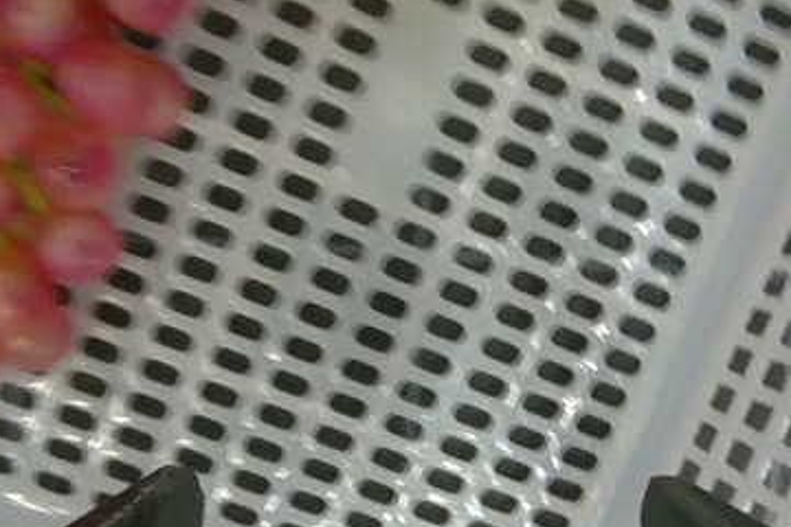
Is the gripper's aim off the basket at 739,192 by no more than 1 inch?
no
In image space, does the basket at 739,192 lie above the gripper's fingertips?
yes
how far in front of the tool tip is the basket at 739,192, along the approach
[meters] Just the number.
0.099
